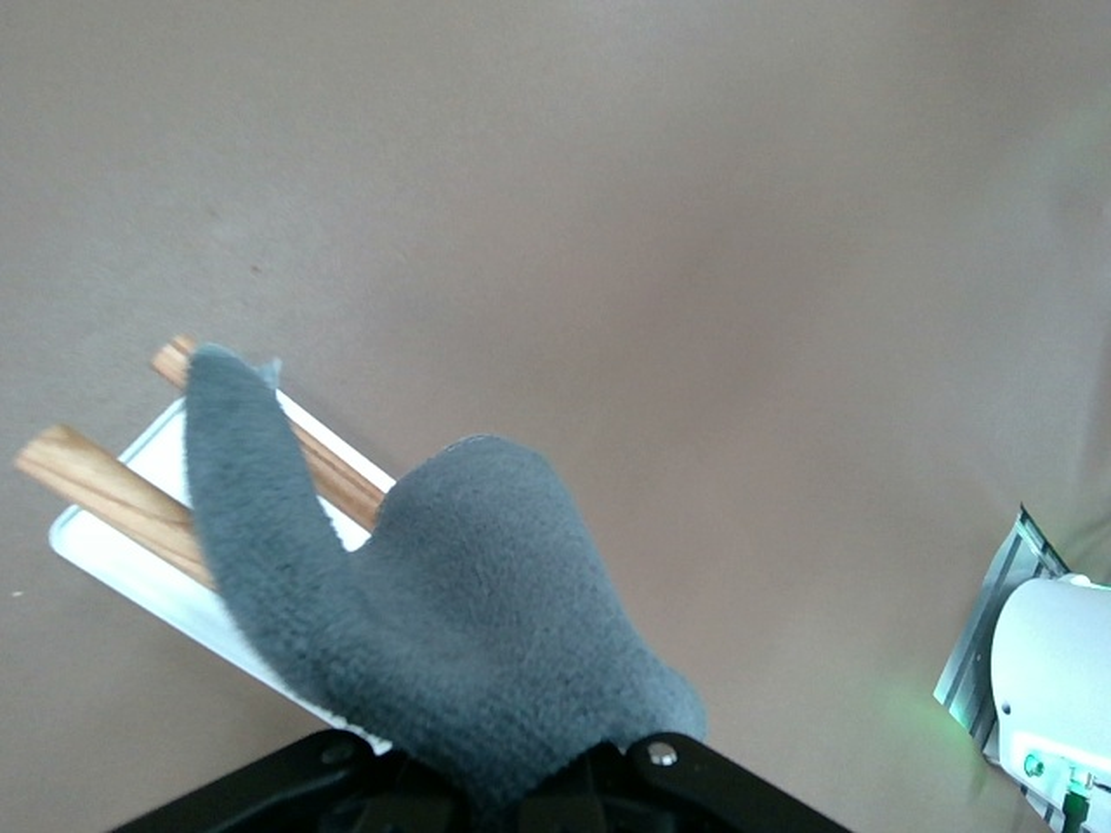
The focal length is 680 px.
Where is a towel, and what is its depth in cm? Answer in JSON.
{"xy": [452, 606], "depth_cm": 12.8}
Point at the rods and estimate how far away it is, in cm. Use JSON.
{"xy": [105, 497], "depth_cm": 17.0}
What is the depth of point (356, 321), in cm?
33.5
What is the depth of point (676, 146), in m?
0.44
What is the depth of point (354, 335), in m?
0.33
